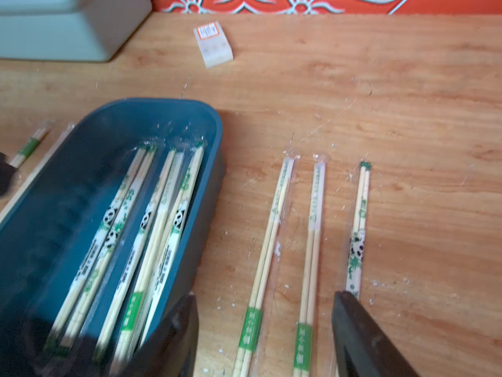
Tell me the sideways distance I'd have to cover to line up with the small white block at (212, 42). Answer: 0.095 meters left, more or less.
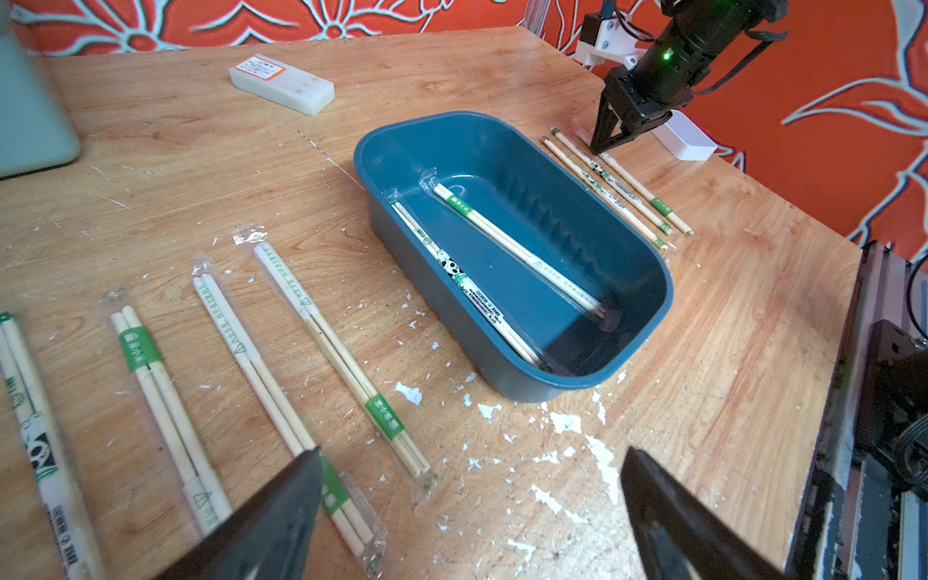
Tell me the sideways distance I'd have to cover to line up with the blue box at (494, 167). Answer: 0.027 meters right, more or less.
